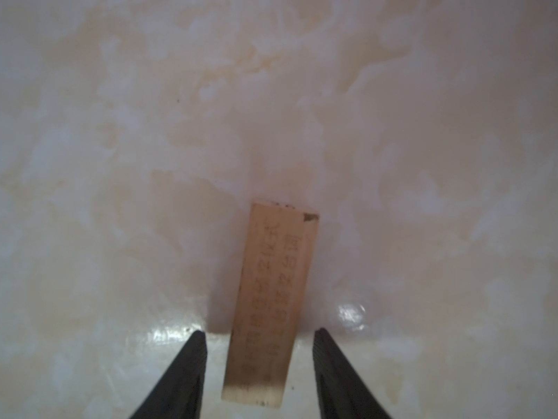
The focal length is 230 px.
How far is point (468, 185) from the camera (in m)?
0.093
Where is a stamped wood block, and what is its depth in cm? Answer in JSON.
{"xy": [283, 227], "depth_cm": 8.2}
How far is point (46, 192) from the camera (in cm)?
9.5
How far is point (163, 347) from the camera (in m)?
0.106
